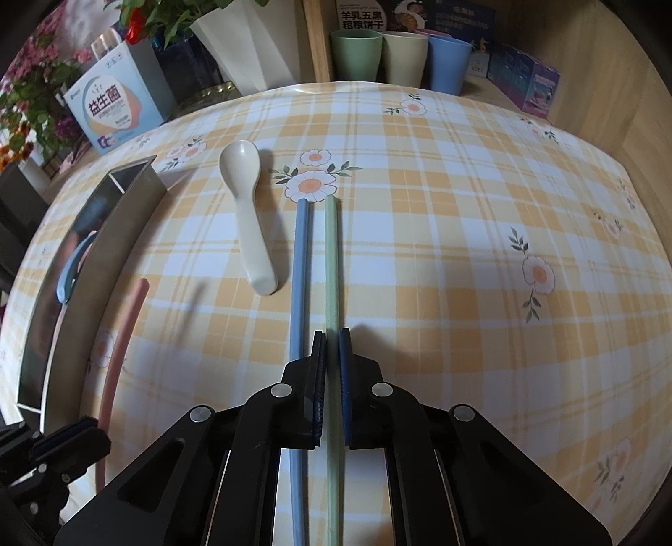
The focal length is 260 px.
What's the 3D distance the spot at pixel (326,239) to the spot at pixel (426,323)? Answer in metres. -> approx 0.078 metres
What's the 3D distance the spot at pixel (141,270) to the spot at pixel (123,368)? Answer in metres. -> approx 0.080 metres
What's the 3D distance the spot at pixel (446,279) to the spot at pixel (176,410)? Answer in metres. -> approx 0.174 metres
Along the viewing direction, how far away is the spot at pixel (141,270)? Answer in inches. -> 6.6 inches or so.
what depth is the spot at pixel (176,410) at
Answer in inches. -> Maybe 4.5 inches.
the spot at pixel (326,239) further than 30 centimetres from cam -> no
